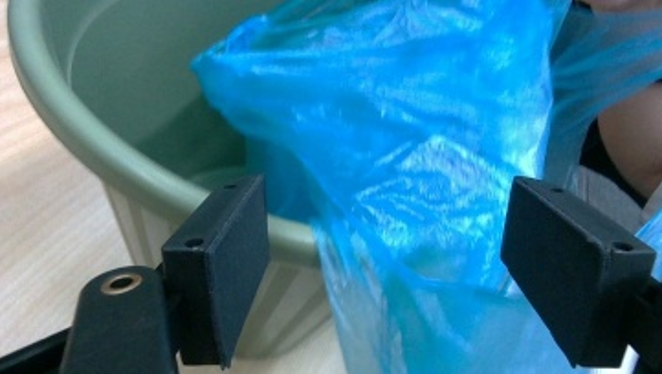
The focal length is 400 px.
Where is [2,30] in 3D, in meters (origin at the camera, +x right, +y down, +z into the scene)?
(-0.302, -0.145, 0.382)

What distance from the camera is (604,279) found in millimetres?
68

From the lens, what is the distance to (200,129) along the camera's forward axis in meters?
0.30

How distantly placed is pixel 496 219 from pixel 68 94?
0.494 feet

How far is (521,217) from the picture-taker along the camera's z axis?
0.10m

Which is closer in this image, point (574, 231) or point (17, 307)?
point (574, 231)

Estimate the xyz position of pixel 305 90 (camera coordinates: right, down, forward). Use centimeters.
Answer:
(-1.1, -4.0, 16.8)

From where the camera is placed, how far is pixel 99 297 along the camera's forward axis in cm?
6.5

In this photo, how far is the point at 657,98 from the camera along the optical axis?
0.34 metres

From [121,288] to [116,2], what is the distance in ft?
0.56

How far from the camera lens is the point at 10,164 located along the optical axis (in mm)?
305

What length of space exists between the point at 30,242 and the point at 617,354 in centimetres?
32.8

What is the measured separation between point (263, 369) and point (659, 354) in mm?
249

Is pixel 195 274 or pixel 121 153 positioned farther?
pixel 121 153

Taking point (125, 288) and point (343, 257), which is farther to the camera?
point (343, 257)

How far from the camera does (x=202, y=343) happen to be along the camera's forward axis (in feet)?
0.24

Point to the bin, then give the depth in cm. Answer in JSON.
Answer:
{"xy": [99, 81], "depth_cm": 19.1}

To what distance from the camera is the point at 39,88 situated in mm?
112
